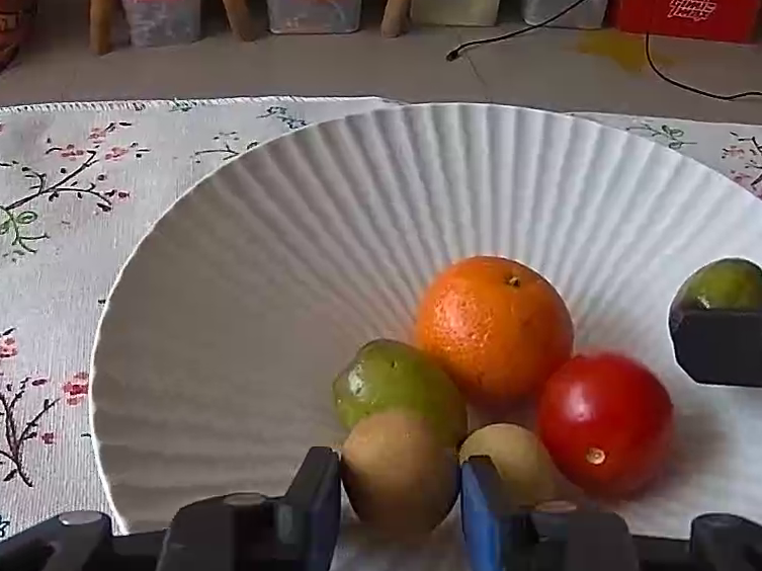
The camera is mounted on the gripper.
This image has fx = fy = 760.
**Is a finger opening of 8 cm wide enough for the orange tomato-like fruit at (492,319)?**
yep

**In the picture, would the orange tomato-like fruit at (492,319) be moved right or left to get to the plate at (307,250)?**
left

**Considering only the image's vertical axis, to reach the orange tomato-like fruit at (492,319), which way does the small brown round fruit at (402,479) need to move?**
up

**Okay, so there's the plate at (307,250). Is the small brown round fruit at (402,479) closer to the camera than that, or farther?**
closer

